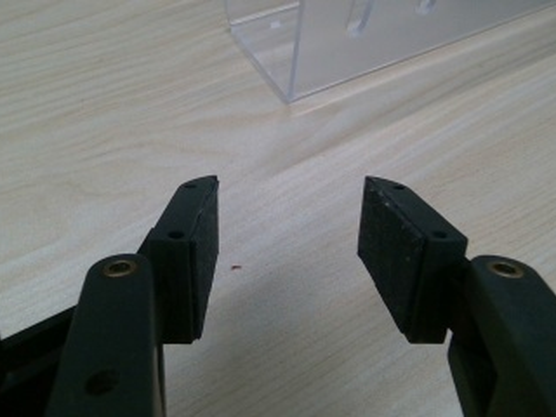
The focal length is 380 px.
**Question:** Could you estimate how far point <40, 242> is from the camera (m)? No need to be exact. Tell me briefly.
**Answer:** From where the picture was taken, point <40, 242> is about 0.13m away.

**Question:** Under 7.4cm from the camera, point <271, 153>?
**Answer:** No.

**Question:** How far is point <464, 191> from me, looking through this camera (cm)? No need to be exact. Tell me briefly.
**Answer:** From the viewpoint of this photo, point <464, 191> is 16cm away.

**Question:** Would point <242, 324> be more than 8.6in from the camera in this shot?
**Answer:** No.

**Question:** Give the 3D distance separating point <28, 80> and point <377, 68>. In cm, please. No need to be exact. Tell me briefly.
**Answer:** In the real scene, point <28, 80> and point <377, 68> are separated by 17cm, point to point.

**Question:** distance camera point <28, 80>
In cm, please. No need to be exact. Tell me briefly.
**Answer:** The estimated depth of point <28, 80> from the camera is 17cm.

